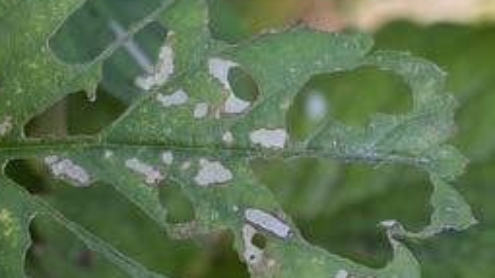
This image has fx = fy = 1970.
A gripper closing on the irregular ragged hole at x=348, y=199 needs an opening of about 1 cm.
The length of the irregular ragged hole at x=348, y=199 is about 2 cm.
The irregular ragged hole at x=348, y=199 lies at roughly 23 cm from the camera.
